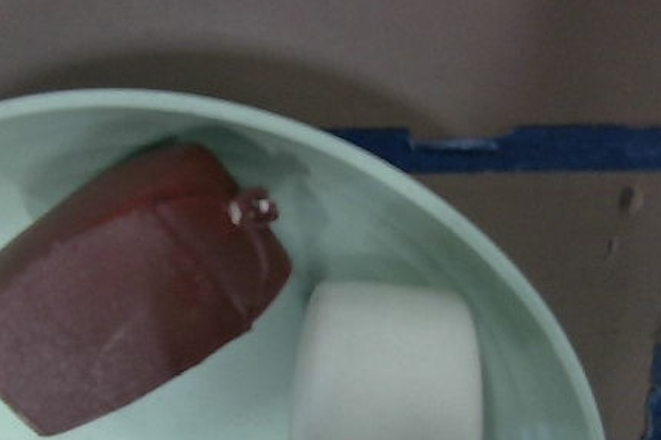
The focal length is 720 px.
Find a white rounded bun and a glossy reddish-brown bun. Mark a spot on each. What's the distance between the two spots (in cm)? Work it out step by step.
White rounded bun: pixel (385, 391), depth ≈ 13.3 cm
Glossy reddish-brown bun: pixel (118, 308), depth ≈ 12.4 cm
Offset in the image plane ≈ 5.0 cm
Depth offset = 13.3 - 12.4 = 0.9 cm
Distance = √(offset in the image plane² + depth offset²) = √(5.0² + 0.9²) = 5.1 cm
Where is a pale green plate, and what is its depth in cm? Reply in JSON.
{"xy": [558, 431], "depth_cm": 15.6}
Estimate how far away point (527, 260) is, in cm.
16.2
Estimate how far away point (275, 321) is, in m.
0.17
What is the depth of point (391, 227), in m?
0.15
